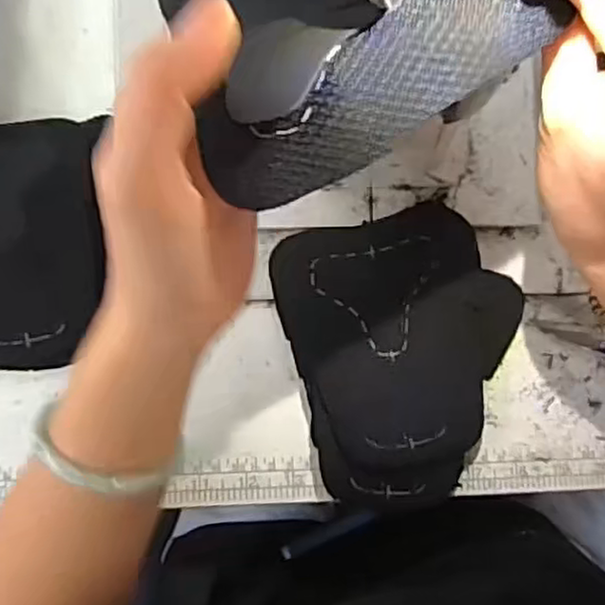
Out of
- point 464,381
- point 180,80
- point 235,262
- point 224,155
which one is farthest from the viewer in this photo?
point 464,381

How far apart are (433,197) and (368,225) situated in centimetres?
4.2

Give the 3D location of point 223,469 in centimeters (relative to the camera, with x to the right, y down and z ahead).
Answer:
(-4.4, 9.4, 38.8)

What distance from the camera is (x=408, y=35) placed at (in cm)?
22.3

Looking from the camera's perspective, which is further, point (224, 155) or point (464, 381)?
point (464, 381)

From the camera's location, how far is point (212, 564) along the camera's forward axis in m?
0.546

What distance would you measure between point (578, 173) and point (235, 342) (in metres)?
0.223

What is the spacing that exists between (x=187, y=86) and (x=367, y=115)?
56 mm

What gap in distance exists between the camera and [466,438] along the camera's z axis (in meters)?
0.368

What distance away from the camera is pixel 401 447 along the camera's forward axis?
0.362m

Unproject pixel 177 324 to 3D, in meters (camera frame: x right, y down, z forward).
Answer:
(-0.044, 0.009, 0.253)

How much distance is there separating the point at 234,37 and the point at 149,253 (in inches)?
2.80

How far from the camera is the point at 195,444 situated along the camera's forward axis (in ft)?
1.282

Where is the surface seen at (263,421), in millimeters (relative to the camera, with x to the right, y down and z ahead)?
(-22, 69, 393)

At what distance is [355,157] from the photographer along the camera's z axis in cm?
22.5

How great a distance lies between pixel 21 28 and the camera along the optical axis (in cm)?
43.4

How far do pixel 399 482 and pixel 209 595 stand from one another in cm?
24.1

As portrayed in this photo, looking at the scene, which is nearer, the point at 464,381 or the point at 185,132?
the point at 185,132

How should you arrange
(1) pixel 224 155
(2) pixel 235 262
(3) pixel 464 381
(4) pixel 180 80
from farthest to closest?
(3) pixel 464 381
(2) pixel 235 262
(1) pixel 224 155
(4) pixel 180 80

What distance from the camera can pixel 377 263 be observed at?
0.376m

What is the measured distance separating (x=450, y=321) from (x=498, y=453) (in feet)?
0.276

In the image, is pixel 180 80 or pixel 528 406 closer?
pixel 180 80

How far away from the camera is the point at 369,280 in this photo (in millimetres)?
375
